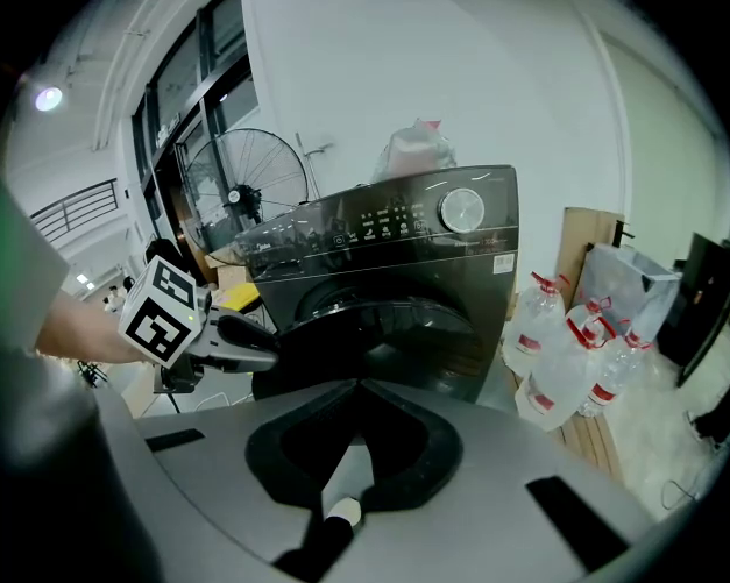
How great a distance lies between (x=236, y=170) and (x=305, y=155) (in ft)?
3.078

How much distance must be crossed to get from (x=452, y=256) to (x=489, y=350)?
0.261 m

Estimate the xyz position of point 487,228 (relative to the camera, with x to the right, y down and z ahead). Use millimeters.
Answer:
(192, -99, 236)

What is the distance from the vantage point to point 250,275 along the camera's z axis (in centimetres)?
42.3

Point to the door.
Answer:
[377,339]

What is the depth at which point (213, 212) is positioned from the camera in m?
1.571

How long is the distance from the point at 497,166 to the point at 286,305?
1.702 ft

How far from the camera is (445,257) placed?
27.4cm

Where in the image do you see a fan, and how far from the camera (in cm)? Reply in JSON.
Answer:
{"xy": [242, 178], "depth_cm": 115.0}

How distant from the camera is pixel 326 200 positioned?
0.891 feet

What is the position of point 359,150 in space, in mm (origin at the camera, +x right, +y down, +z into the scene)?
(-28, -748, 785)

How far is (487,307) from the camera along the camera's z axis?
0.993 feet

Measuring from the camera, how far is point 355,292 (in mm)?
350

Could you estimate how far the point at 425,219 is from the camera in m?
0.251

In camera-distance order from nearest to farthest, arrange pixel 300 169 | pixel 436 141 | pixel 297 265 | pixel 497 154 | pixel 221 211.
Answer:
pixel 436 141
pixel 297 265
pixel 497 154
pixel 300 169
pixel 221 211

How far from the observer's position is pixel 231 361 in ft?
0.567

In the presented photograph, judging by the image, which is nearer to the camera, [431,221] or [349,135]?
[431,221]

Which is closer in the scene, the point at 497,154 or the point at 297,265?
the point at 297,265

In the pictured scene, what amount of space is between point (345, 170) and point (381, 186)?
2.642ft
